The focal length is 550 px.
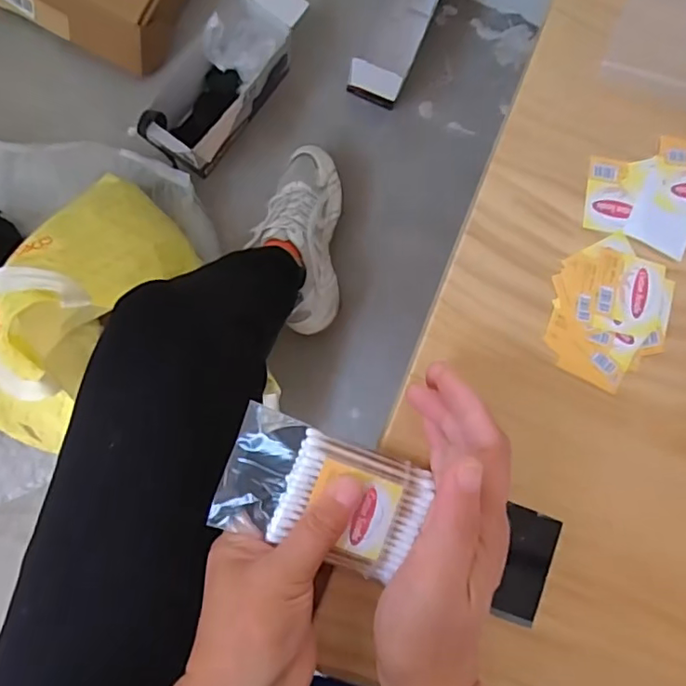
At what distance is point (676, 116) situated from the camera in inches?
12.95

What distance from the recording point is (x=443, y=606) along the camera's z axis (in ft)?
0.70

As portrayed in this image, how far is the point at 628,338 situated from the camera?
1.029 feet

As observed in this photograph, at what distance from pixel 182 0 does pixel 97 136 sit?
22.9 cm

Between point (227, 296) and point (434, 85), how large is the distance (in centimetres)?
60.5

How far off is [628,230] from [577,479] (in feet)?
0.48

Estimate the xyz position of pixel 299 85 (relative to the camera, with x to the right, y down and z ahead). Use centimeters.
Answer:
(-6.5, -39.0, 83.5)

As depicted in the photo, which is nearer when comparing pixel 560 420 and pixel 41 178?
pixel 560 420

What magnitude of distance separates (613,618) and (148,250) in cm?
53.3

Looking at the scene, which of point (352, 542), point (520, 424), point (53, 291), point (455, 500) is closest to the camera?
point (455, 500)

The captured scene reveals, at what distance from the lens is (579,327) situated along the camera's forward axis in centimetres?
31.2

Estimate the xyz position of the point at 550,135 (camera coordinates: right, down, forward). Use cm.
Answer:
(12.0, -12.0, 31.8)

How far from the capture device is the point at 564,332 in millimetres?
311

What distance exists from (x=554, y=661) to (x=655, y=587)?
0.08 m

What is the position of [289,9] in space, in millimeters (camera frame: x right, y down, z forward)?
(-72, -449, 743)

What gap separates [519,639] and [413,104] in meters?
0.79

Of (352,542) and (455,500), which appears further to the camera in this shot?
(352,542)

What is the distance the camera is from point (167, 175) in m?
0.76

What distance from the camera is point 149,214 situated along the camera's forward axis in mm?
658

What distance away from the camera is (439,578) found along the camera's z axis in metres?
0.21

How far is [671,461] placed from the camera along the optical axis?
0.32 meters

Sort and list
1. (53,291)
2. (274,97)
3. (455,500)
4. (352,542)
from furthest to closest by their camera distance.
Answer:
(274,97), (53,291), (352,542), (455,500)

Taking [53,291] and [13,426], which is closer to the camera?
[53,291]
